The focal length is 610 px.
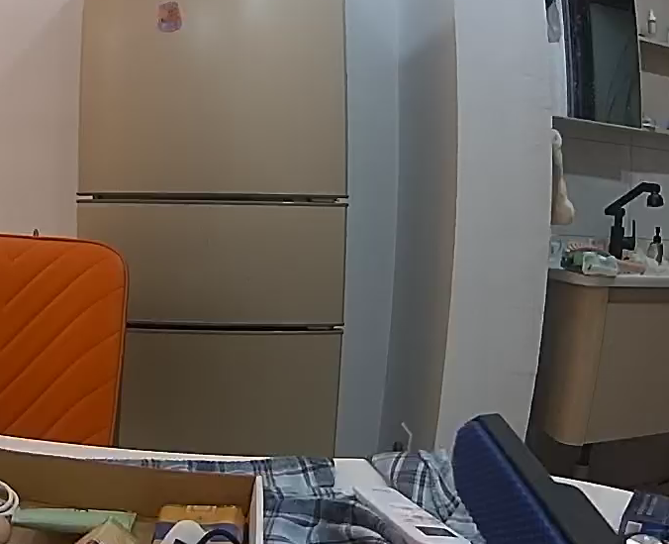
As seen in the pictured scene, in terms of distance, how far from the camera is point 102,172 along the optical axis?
1077 mm

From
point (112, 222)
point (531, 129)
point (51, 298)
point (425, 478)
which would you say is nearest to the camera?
point (425, 478)

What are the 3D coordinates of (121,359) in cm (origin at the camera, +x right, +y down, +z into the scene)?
(-24.1, 10.2, 66.2)

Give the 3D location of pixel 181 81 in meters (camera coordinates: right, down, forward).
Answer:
(-0.281, -0.360, 1.083)

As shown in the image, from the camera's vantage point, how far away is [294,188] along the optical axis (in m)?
1.14

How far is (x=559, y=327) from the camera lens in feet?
4.67

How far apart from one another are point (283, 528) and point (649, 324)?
127.3cm

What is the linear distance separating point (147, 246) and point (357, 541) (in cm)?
85.0

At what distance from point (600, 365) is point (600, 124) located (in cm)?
77.9

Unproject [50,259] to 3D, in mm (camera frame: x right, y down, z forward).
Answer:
(-351, -14, 699)

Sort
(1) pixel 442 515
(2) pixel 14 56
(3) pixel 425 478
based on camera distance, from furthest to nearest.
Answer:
(2) pixel 14 56, (3) pixel 425 478, (1) pixel 442 515

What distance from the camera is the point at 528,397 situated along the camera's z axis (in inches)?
53.69

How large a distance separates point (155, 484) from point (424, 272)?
3.780 feet

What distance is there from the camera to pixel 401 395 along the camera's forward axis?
1.61 metres

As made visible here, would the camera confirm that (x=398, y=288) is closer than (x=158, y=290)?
No

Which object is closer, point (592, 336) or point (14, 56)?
point (592, 336)

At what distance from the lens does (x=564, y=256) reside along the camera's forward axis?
1.40 m

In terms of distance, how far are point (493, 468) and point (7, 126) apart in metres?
1.74

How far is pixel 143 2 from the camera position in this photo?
1053 millimetres

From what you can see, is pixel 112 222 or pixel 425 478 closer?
pixel 425 478

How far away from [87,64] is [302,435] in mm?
850

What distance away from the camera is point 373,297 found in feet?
5.74

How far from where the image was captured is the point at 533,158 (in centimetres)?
129.7
